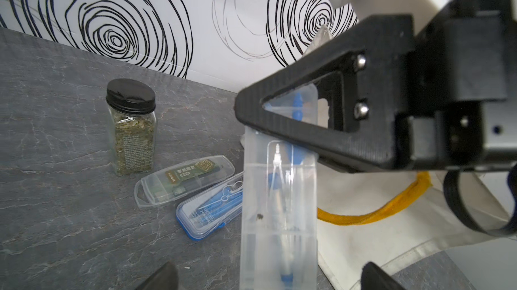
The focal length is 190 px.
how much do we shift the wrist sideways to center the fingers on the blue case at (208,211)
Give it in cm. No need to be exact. Left: 8cm.
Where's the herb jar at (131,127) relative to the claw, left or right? Left.
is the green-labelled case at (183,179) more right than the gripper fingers No.
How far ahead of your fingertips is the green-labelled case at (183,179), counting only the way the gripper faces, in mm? 157mm.
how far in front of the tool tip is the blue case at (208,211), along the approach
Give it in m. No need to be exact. 0.13m.
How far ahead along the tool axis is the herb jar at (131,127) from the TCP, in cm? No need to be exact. 13cm.
